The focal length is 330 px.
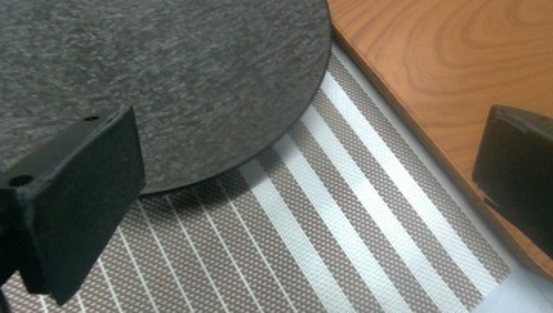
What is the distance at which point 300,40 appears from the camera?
0.188 meters

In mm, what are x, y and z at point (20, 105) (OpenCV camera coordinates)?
(-126, -25, 166)

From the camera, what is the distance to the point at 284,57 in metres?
0.185

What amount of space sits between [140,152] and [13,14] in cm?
16.7

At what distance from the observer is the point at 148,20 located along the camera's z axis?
19.8cm

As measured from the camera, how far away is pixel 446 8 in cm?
22.9

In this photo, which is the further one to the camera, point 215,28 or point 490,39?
point 490,39

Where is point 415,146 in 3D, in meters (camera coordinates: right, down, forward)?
(0.081, -0.006, 0.190)

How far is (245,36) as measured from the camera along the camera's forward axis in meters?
0.195

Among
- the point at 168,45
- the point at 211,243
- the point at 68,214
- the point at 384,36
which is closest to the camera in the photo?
the point at 68,214

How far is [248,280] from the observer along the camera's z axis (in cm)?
15.6

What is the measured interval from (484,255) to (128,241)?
177 mm

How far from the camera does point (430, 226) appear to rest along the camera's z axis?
0.567ft

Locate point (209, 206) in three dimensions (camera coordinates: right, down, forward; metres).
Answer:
(-0.033, 0.025, 0.168)

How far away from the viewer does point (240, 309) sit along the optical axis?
15.1 cm

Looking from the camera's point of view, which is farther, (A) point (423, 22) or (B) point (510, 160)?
(A) point (423, 22)

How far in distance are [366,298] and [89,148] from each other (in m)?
0.138

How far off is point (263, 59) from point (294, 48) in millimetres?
18

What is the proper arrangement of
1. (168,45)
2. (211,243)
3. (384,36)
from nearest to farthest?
(211,243)
(168,45)
(384,36)

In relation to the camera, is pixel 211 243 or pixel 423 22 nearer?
pixel 211 243

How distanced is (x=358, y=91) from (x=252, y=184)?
0.088 metres

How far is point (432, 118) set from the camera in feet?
0.637

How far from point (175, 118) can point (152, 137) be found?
15 mm
